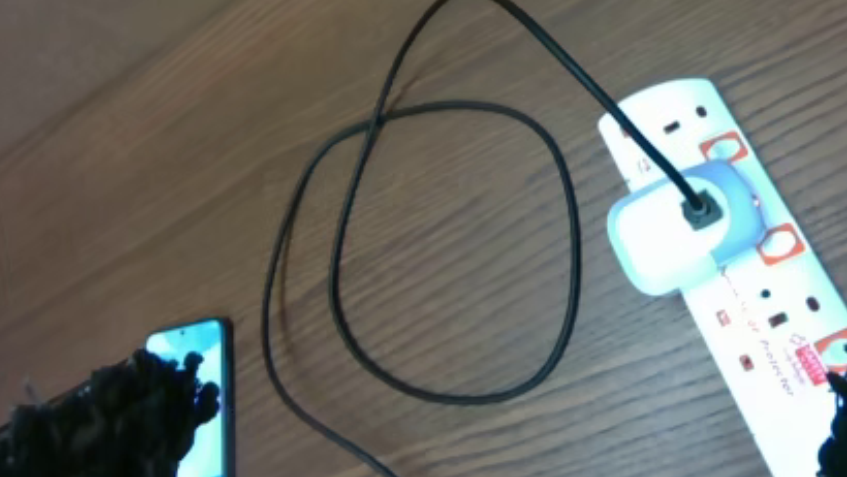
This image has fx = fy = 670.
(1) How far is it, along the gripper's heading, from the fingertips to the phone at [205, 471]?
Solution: The phone at [205, 471] is 23.2cm ahead.
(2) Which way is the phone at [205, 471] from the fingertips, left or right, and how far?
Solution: For the phone at [205, 471]: 20.6cm to the left.
